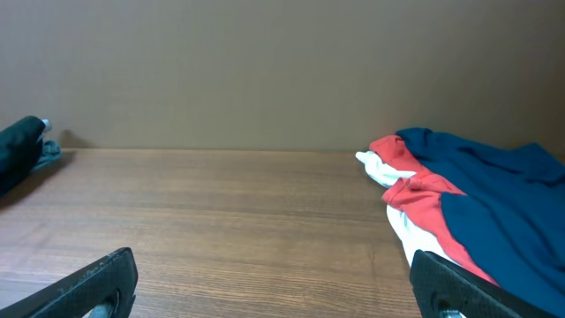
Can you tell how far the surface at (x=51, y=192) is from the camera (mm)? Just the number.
517
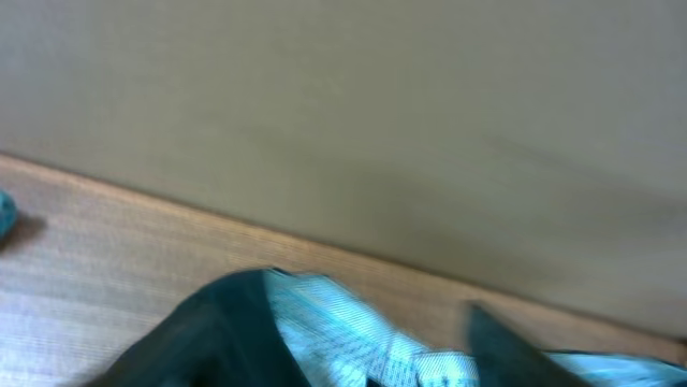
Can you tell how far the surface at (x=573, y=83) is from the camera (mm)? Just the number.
191
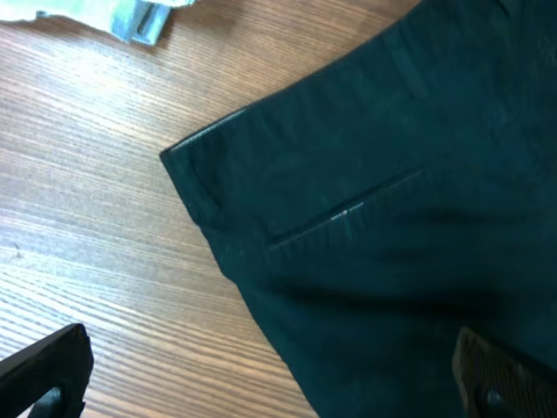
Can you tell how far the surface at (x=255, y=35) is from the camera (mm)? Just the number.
252
